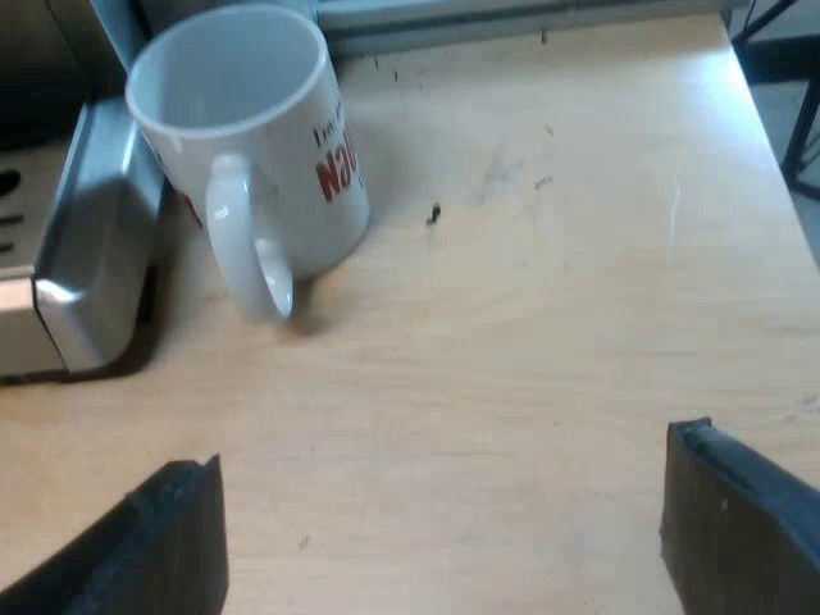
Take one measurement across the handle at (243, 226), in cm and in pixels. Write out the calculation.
Real span: about 6.3 cm
Edges: (226, 154), (264, 315)
Apparent span = sqrt((264 - 226)^2 + (315 - 154)^2) = 165 px
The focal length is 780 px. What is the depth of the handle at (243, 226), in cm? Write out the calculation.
Depth = focal length * real span / apparent span = 780 * 6.3 / 165 = 29.8 cm
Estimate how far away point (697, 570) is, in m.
0.100
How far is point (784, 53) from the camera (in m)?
1.338
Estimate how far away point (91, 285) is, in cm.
31.4
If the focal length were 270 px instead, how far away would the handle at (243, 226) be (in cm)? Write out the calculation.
Depth = focal length * real span / apparent span = 270 * 6.3 / 165 = 10.3 cm
